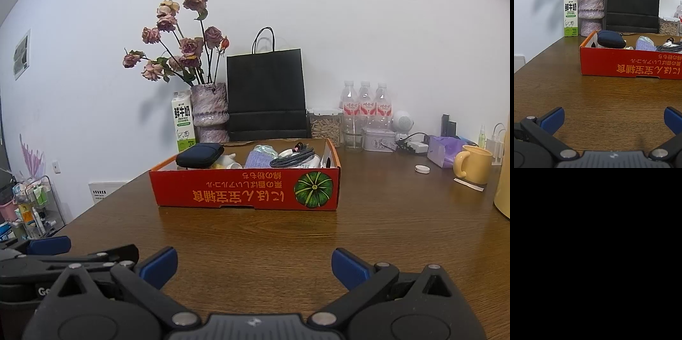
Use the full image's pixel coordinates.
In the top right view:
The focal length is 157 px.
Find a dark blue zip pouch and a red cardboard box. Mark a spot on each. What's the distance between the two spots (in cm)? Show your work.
Dark blue zip pouch: pixel (611, 38), depth ≈ 39.4 cm
Red cardboard box: pixel (643, 67), depth ≈ 37.1 cm
Difference across the image ≈ 10.6 cm
Depth difference = 39.4 - 37.1 = 2.3 cm
Straight-line distance = √(difference across the image² + depth difference²) = √(10.6² + 2.3²) = 10.8 cm
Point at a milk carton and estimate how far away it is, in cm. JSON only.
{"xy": [570, 14], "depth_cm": 76.4}
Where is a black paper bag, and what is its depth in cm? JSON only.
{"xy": [633, 4], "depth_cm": 72.1}
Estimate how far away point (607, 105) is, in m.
0.28
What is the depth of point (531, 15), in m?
0.86
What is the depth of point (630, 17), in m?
0.74
